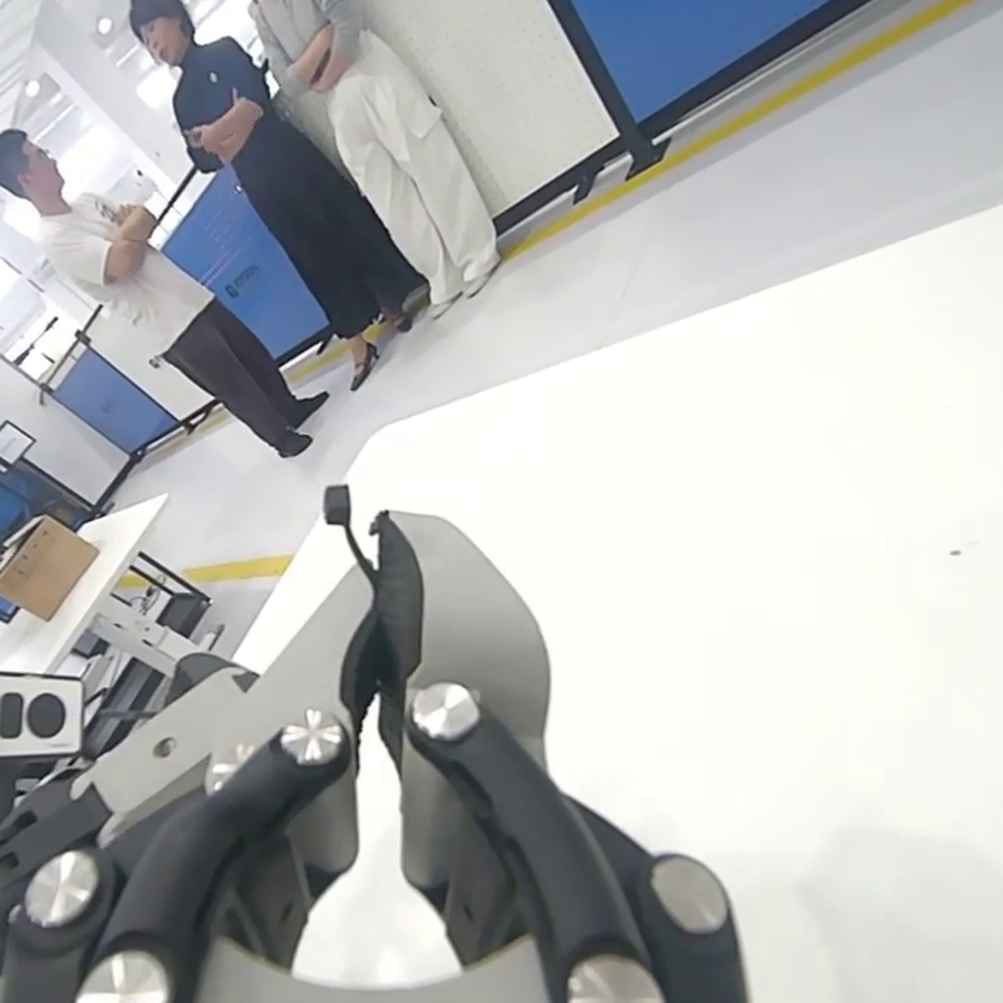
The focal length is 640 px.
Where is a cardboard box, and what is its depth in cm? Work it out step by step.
Location: (46, 559)
Edges: (13, 602), (67, 528)
Size in pixels = √((67 − 13)² + (602 − 528)²) = 92 px
True size ≈ 22.4 cm
Depth = focal length × true size ÷ size in pixels = 640 × 22.4 ÷ 92 = 155.8 cm
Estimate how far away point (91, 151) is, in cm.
431.7
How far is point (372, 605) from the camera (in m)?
0.116
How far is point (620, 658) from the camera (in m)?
0.331
